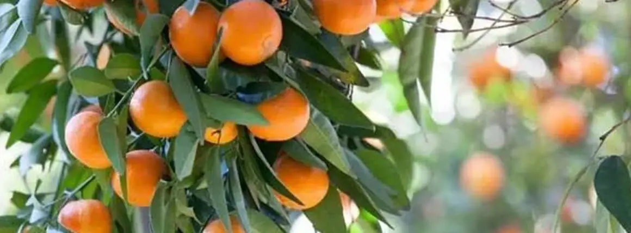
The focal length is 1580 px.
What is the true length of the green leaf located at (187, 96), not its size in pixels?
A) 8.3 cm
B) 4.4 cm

A

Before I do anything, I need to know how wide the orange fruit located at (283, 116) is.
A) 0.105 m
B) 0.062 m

B

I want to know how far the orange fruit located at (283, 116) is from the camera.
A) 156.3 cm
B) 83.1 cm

A

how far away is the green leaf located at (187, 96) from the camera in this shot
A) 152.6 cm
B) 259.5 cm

A

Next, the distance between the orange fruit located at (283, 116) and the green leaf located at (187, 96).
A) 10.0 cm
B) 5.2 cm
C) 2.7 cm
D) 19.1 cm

A

